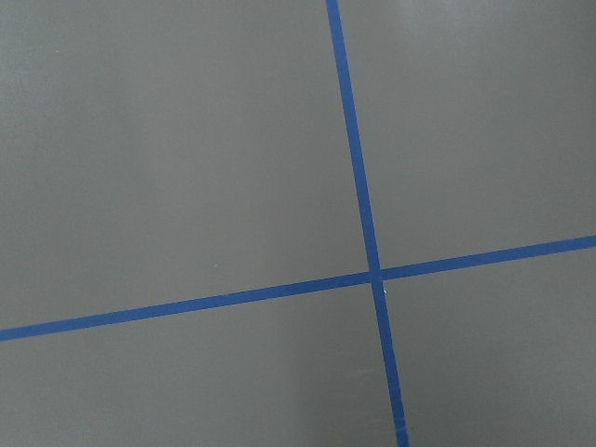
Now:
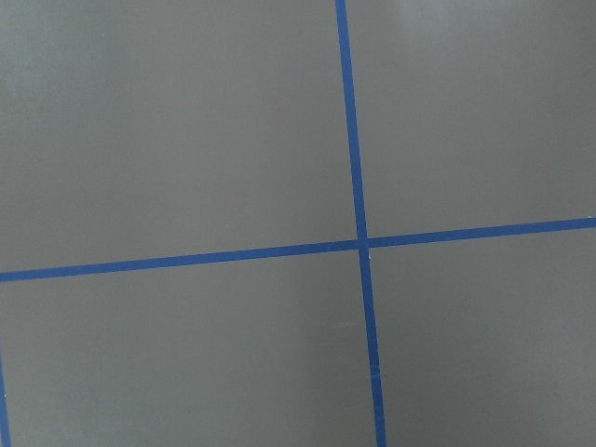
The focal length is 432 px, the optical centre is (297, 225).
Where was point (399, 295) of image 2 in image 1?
[421, 333]
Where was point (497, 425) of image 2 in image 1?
out of view
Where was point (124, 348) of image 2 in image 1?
[104, 417]
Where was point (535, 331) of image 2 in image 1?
[581, 363]
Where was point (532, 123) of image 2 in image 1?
[560, 125]
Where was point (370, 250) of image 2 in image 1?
[384, 282]
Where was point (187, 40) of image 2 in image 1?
[156, 52]
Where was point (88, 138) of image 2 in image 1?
[46, 173]
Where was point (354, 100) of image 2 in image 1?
[354, 110]
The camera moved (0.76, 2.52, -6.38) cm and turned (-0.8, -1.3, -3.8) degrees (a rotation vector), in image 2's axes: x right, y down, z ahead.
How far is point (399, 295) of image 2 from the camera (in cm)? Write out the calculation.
Match in image 1: (421, 333)
Lens distortion: small
Without the rotation = (421, 333) rotated by (0.8, 1.3, 3.8) degrees = (424, 336)
Shift in y = 336 − 295 = 41 px
Pixels from centre = 336 − 225 = 111 px
Depth = (focal length × move down − pixels from centre × move ahead) ÷ shift = (432 × 2.52 − 111 × (-6.38)) ÷ 41 = (1088.64 − (-708.18)) ÷ 41 = 1796.82 ÷ 41 = 43.8 cm
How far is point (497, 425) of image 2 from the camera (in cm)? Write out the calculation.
Match in image 1: out of view, so can't triangulate
Estimated depth ≈ 44.1 cm
